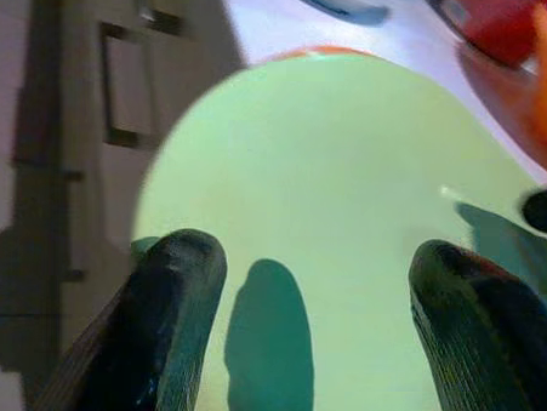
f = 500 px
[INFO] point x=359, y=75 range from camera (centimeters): 21.8
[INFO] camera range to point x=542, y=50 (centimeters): 34.1
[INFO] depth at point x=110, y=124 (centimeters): 49.7
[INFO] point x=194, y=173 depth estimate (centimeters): 13.6
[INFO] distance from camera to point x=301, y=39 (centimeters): 27.9
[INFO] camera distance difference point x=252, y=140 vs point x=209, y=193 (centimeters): 2.3
